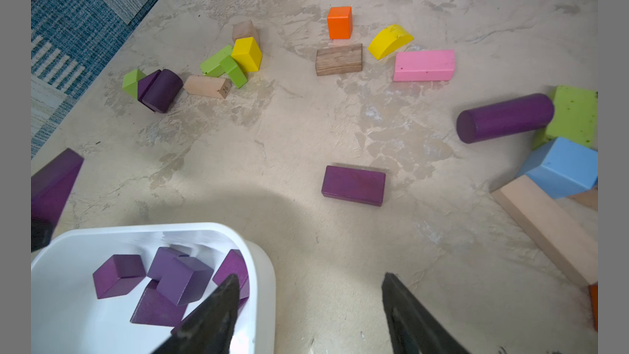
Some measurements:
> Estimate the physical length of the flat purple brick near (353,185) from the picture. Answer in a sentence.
It's about 2.3 inches long.
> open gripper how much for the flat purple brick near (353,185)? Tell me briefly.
The flat purple brick near (353,185): about 1.2 inches.
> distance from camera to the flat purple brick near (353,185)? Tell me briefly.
7.7 inches from the camera.
